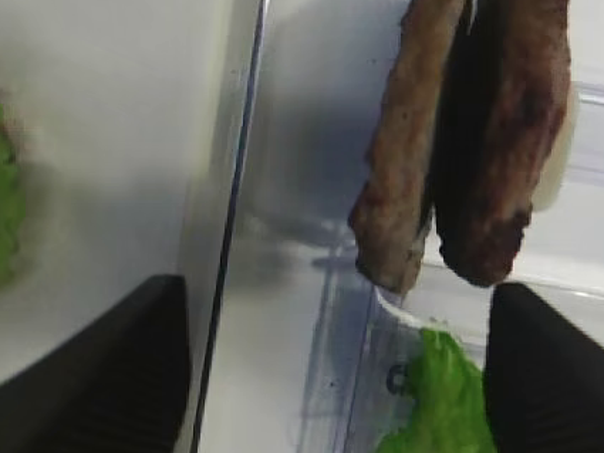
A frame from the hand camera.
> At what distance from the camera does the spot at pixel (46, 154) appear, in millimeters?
259mm.
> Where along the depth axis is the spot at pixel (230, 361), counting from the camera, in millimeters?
274mm.
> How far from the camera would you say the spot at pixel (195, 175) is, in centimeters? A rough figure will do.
26cm.
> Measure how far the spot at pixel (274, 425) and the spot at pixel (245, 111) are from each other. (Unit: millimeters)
122mm.
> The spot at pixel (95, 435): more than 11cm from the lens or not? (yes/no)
No.
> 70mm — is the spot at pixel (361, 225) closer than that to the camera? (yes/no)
No.
